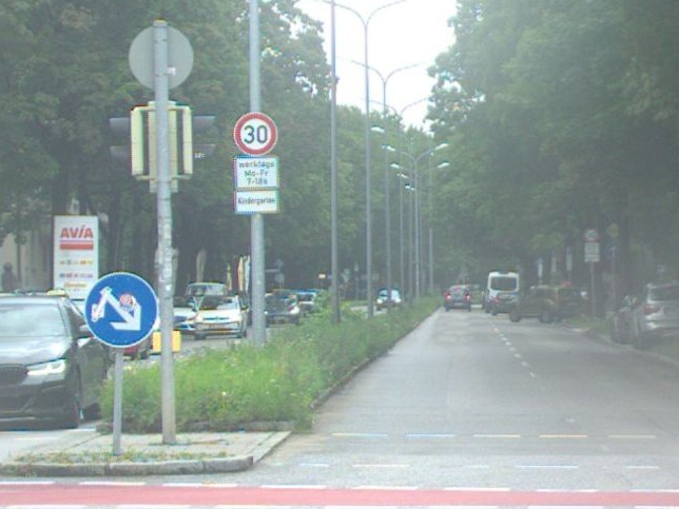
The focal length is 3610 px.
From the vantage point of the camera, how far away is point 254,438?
33.9 m

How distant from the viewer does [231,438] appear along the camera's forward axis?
33.8 metres

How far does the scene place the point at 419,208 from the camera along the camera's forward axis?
166 feet

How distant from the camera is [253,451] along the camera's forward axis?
29.9 meters
